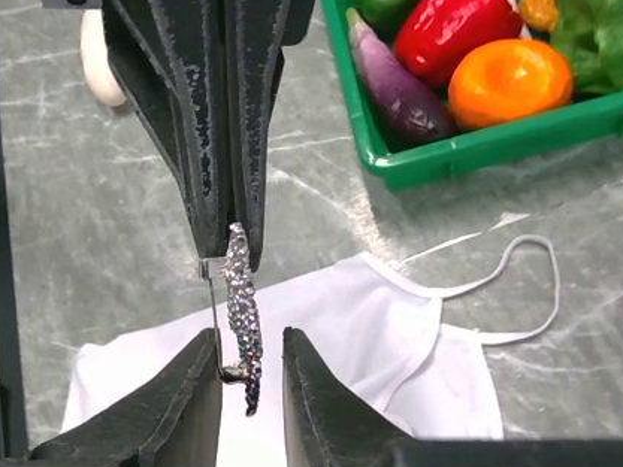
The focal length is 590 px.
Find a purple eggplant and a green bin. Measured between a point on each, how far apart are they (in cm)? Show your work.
Purple eggplant: pixel (407, 103), depth ≈ 44.5 cm
Green bin: pixel (607, 115), depth ≈ 38.8 cm
Difference across the image ≈ 12.3 cm
Depth difference = 44.5 - 38.8 = 5.7 cm
Total distance = √(difference across the image² + depth difference²) = √(12.3² + 5.7²) = 13.6 cm
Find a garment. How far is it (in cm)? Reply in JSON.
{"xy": [374, 324], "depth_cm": 43.0}
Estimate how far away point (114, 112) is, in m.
0.582
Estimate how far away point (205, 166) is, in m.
0.125
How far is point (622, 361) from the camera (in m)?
0.384
